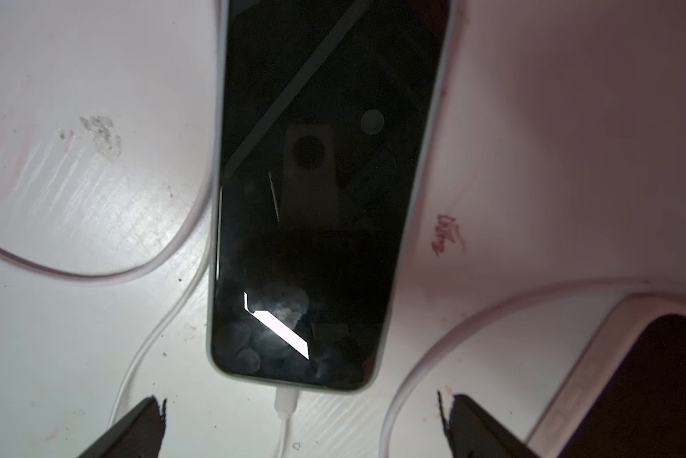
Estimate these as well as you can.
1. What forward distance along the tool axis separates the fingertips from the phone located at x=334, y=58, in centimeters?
Roughly 5 centimeters.
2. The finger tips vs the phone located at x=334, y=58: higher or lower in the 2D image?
Lower.
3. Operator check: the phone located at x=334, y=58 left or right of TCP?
Right.
